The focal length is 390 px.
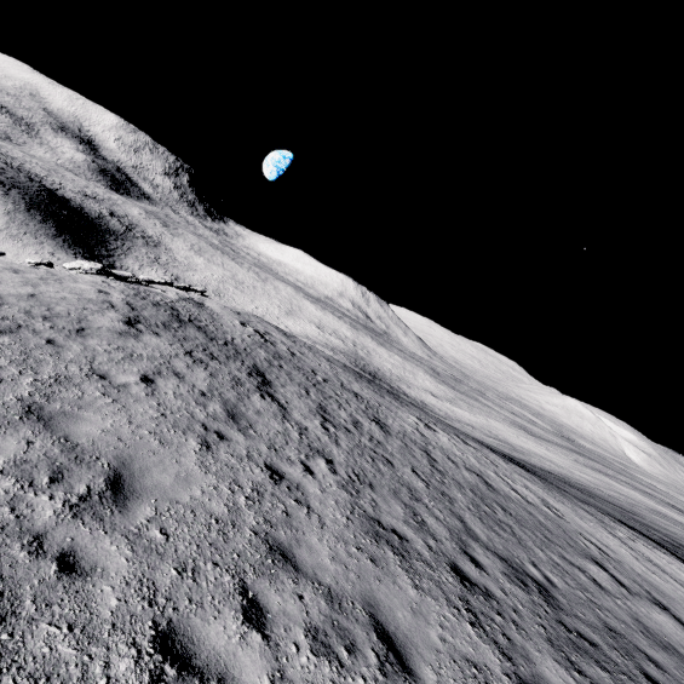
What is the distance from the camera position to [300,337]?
256 ft

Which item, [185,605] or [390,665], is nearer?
[185,605]

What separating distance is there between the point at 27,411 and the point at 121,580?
3.26 meters

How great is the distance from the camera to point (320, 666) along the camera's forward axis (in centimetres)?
429

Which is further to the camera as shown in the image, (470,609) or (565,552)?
(565,552)

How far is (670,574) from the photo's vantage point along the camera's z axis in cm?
1658

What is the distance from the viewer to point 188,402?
8.67 m

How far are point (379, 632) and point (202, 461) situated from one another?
374cm

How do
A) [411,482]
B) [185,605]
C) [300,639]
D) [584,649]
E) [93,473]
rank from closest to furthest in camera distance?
[185,605]
[300,639]
[93,473]
[584,649]
[411,482]

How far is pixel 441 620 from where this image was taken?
6083mm

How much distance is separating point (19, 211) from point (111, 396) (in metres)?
76.8

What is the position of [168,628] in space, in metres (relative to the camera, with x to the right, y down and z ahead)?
(-1.69, 2.80, 3.81)

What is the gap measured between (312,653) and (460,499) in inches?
339

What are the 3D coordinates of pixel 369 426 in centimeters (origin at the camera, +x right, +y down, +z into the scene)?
(102, 316, 1450)

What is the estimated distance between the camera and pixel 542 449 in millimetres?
65201

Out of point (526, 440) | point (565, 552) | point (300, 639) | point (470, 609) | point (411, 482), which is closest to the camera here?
point (300, 639)

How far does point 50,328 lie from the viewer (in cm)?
866

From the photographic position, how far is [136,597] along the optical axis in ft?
12.9

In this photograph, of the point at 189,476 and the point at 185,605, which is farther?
the point at 189,476

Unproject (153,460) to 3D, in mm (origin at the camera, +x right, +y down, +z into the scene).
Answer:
(-2986, 1878, 6101)

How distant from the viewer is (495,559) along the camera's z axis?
9155 millimetres

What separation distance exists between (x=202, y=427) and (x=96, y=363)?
275cm

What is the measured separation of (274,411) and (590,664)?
27.1 ft
